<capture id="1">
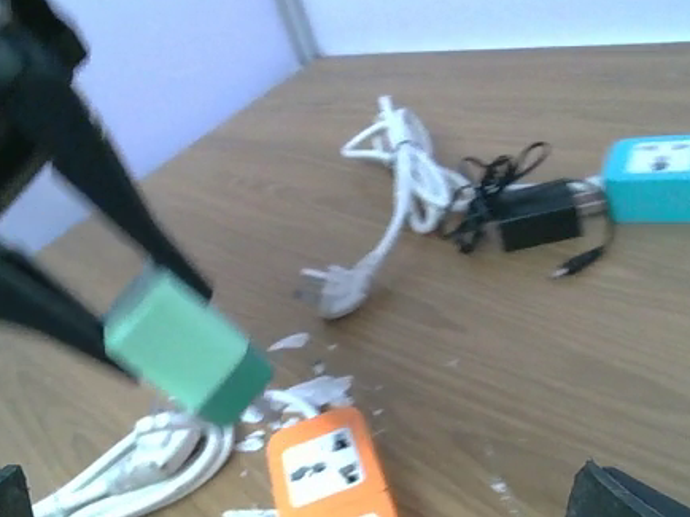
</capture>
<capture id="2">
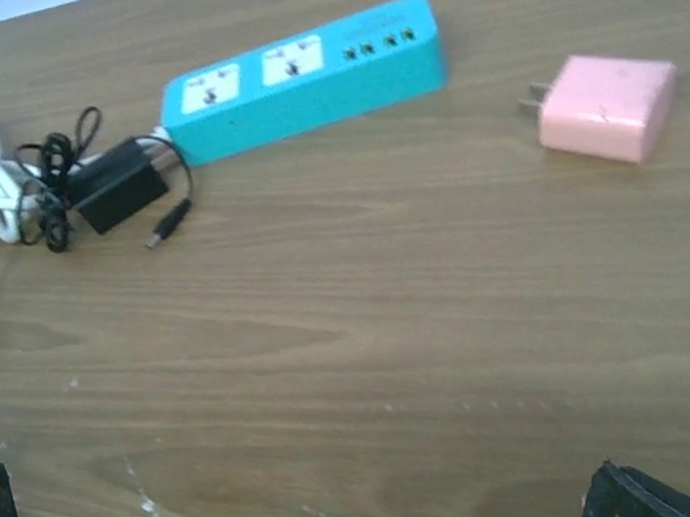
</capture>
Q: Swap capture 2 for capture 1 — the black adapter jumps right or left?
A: Right
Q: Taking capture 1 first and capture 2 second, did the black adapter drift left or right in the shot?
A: Left
